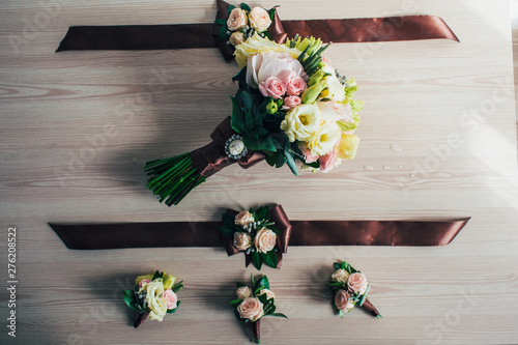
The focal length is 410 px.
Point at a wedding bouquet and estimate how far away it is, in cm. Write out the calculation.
Pixel: (271, 112)
Edge pixels: (155, 193), (332, 68)
Apparent span = sqrt((332 - 155)**2 + (193 - 68)**2) = 217 px
True span ~ 29.5 cm
Distance = focal length * true span / apparent span = 410 * 29.5 / 217 = 55.7 cm
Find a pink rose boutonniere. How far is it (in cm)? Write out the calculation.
Pixel: (255, 304)
Edge pixels: (253, 275), (254, 341)
Apparent span = sqrt((254 - 253)**2 + (341 - 275)**2) = 66 px
True span ~ 10.8 cm
Distance = focal length * true span / apparent span = 410 * 10.8 / 66 = 67.1 cm
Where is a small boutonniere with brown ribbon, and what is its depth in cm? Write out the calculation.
Pixel: (255, 236)
Edge pixels: (223, 219), (285, 252)
Apparent span = sqrt((285 - 223)**2 + (252 - 219)**2) = 70 px
True span ~ 11.4 cm
Distance = focal length * true span / apparent span = 410 * 11.4 / 70 = 66.8 cm
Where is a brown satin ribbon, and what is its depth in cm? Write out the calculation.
Pixel: (297, 233)
Edge pixels: (58, 233), (465, 224)
Apparent span = sqrt((465 - 58)**2 + (233 - 224)**2) = 407 px
True span ~ 68.8 cm
Distance = focal length * true span / apparent span = 410 * 68.8 / 407 = 69.3 cm
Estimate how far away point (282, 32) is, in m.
0.677
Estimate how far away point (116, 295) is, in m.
0.697
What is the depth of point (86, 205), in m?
0.696
